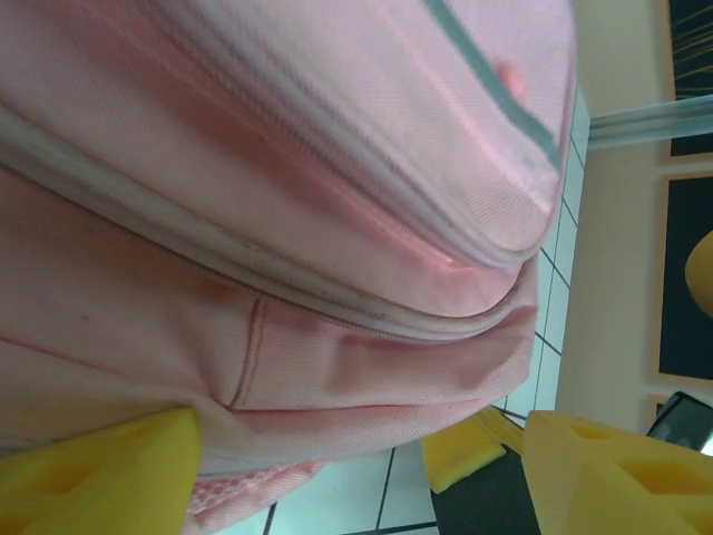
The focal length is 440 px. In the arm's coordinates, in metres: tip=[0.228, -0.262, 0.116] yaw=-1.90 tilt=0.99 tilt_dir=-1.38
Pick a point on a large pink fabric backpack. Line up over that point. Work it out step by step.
Large pink fabric backpack: at (279, 208)
Going straight down, the gripper lands at: (279, 406)
Gap right in the image ≈ -0.002 m
Gap up in the image ≈ 0.048 m
Image right, in the arm's axes = (cos(yaw), sin(yaw)) = (cos(-1.90), sin(-1.90)) = (-0.323, -0.946)
Image up, in the arm's axes = (-sin(yaw), cos(yaw)) = (0.946, -0.323)
Move = gap right × image right + gap up × image up = -0.002 × (-0.323, -0.946) + 0.048 × (0.946, -0.323) = (0.046, -0.014) m
New position = tip + move = (0.228, -0.262) + (0.046, -0.014) = (0.274, -0.276) m
Length of the move = √(0.046² + (-0.014)²) = 0.048 m
Lined up before the move (within 0.02 m)? 0.048 ≥ 0.02, so no
